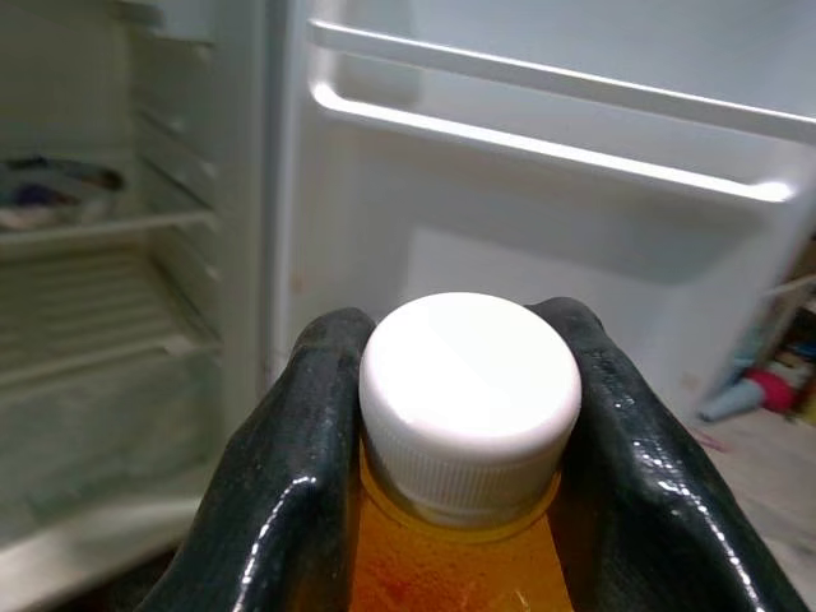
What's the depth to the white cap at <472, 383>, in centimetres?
about 6.4 centimetres
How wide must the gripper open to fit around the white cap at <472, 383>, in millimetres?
about 27 millimetres
